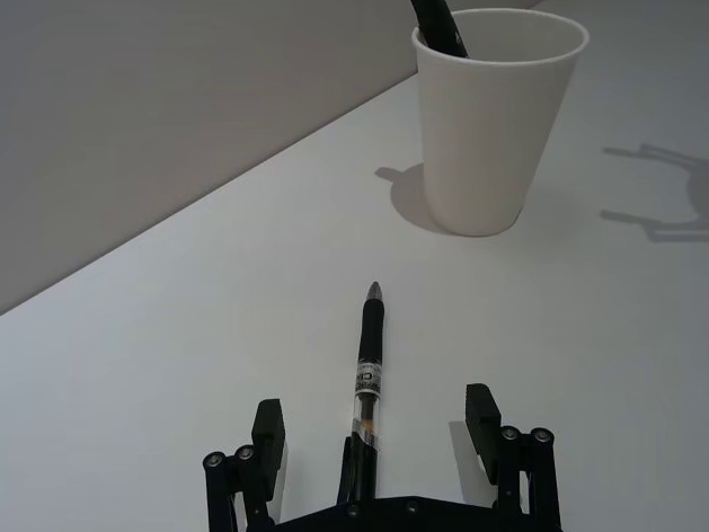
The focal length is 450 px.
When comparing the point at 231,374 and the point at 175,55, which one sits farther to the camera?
the point at 175,55

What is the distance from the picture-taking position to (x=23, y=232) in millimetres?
246

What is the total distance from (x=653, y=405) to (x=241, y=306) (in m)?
0.206

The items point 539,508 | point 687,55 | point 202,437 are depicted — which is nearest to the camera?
point 539,508

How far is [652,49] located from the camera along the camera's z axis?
1.639ft

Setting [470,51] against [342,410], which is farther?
[470,51]

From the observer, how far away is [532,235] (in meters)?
0.280

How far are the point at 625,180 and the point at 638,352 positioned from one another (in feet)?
0.514

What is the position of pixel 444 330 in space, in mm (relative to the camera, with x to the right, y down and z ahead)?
(46, 33, 228)

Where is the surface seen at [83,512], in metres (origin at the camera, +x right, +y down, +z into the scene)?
(-0.104, 0.095, 0.171)

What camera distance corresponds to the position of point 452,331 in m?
0.227

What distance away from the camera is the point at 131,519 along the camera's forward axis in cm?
16.9

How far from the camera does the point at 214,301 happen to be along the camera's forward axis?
0.821 feet

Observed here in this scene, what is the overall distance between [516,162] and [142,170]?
230mm

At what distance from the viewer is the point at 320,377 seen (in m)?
0.212

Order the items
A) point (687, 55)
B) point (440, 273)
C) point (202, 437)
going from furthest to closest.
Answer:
point (687, 55) > point (440, 273) > point (202, 437)

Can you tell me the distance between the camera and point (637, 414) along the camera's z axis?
19.3 cm

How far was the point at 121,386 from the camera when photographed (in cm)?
21.2

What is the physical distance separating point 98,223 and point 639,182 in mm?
370

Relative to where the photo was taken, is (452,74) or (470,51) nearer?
(452,74)

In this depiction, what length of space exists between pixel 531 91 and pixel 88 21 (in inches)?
9.02

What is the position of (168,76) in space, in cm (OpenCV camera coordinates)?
(-11.6, -11.8, 27.3)

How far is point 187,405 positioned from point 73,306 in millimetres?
104
